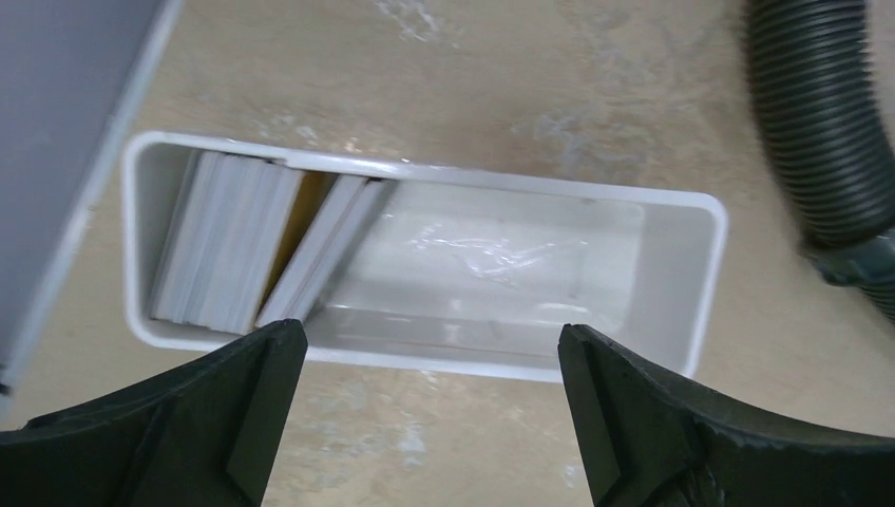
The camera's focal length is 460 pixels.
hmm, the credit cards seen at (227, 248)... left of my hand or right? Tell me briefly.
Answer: Easy: left.
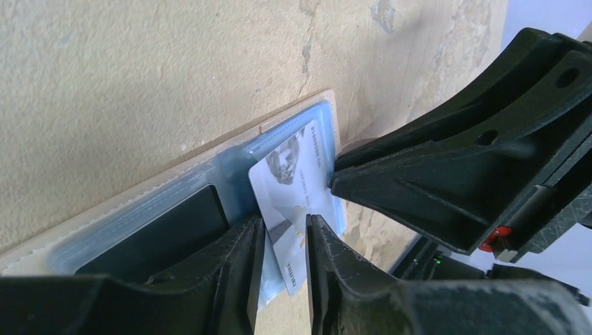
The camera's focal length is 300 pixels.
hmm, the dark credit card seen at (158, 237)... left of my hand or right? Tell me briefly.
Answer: Easy: left.
